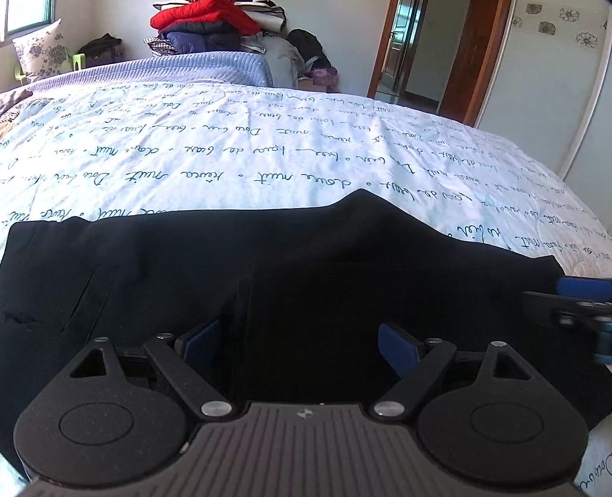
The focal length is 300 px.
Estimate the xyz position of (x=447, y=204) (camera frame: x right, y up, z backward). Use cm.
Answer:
(15.9, 5.0, -30.1)

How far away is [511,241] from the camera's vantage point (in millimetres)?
273

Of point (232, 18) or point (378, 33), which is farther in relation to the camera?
point (378, 33)

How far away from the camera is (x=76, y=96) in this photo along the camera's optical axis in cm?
46.8

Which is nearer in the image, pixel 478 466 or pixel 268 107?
pixel 478 466

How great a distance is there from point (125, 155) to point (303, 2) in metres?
2.362

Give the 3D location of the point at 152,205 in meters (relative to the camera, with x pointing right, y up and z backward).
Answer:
(-0.133, 0.038, -0.228)

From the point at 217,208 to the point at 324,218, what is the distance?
0.291 feet

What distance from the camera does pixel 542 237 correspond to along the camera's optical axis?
0.295m

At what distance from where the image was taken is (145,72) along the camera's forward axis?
836 mm

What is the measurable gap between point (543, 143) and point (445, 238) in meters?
1.177

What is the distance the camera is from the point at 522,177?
444 mm

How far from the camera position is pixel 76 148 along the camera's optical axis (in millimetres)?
294

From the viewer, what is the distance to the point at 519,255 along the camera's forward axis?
0.236 m

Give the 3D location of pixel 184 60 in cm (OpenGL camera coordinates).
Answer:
(-44.8, 69.9, -85.8)

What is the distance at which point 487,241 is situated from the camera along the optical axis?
261mm

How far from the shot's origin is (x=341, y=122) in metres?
0.442

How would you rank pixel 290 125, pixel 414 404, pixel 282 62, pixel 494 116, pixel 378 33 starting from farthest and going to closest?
pixel 378 33 > pixel 282 62 > pixel 494 116 > pixel 290 125 > pixel 414 404

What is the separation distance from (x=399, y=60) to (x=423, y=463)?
440.4 centimetres

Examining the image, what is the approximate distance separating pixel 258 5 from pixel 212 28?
0.444 metres

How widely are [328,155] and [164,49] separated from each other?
1785 mm

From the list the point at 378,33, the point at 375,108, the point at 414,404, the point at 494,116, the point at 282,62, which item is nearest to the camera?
the point at 414,404

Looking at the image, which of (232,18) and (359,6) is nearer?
(232,18)
